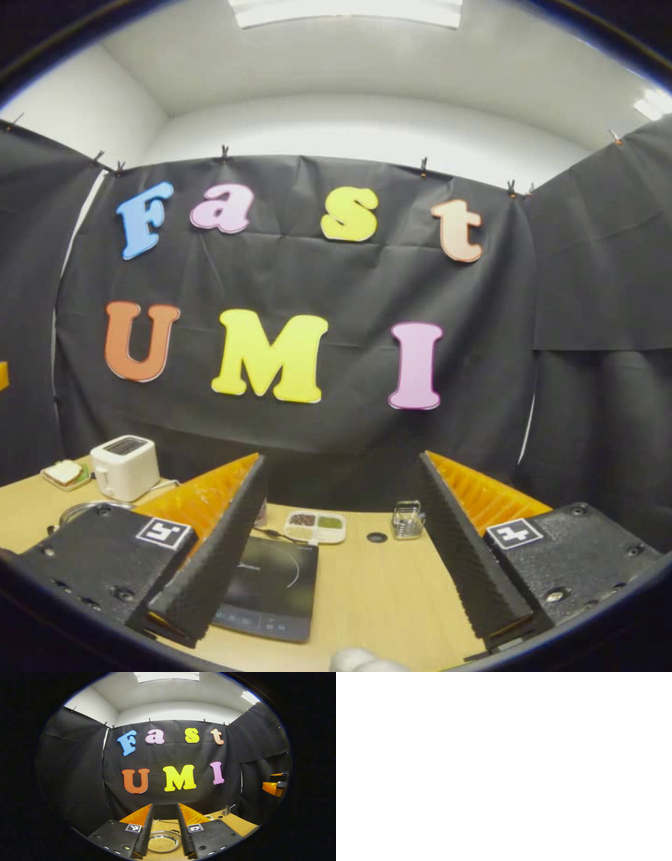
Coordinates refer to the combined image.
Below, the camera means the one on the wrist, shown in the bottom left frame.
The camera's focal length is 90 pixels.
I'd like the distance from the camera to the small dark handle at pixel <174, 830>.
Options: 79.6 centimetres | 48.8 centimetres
48.8 centimetres
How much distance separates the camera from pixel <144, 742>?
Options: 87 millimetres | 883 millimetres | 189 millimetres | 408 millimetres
883 millimetres
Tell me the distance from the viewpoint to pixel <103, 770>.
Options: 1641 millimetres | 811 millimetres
811 millimetres
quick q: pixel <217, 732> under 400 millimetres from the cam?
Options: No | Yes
No
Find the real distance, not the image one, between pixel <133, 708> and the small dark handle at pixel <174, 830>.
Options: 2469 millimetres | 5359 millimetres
2469 millimetres
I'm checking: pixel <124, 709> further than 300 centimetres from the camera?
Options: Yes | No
No
